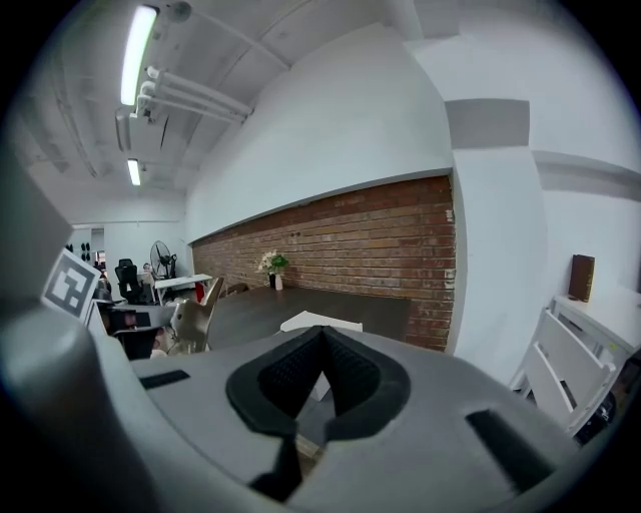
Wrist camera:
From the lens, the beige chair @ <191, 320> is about 0.177 metres away.
